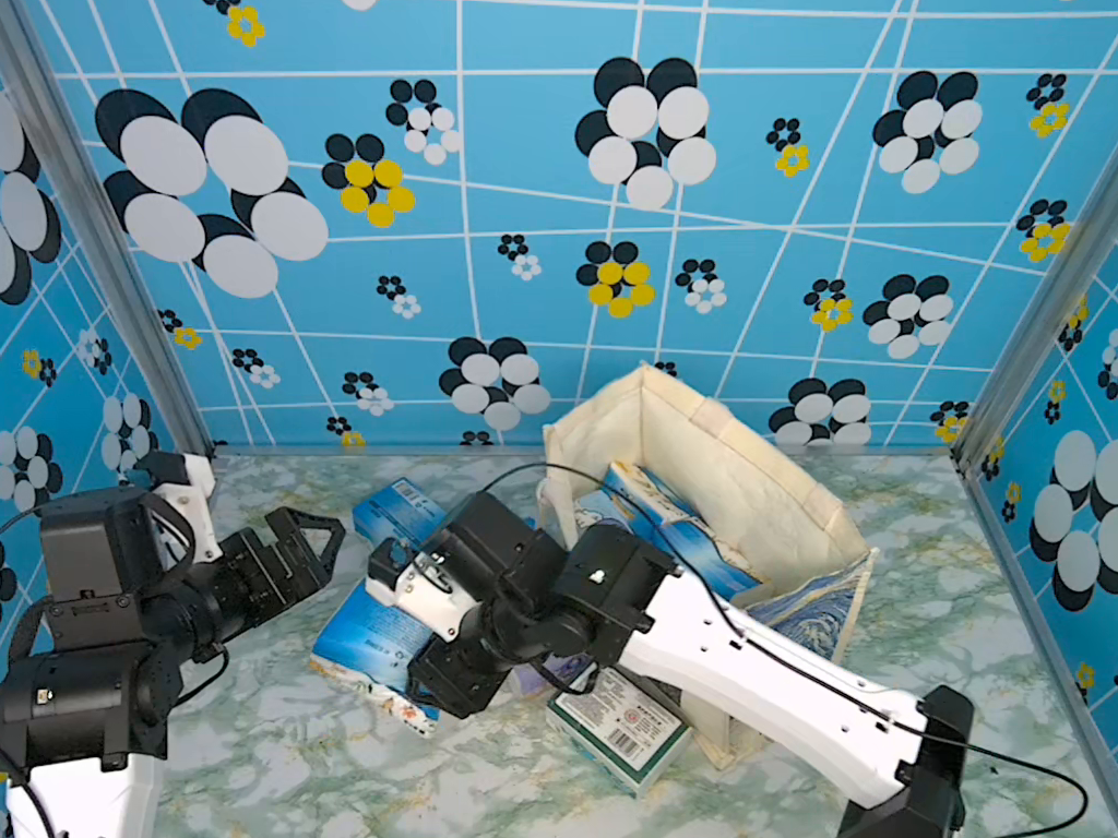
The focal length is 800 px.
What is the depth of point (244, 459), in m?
1.23
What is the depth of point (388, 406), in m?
1.21
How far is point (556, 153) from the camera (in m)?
0.93
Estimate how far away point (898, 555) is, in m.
1.10
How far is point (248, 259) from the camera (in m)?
1.02
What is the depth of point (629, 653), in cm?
51.2
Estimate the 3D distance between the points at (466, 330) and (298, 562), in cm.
61.6
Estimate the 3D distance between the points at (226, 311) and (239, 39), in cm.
34.5
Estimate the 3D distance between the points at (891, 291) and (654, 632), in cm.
78.2
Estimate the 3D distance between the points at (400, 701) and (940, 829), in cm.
43.4
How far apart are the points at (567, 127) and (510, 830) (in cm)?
78.3
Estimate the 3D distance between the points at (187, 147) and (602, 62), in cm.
47.3
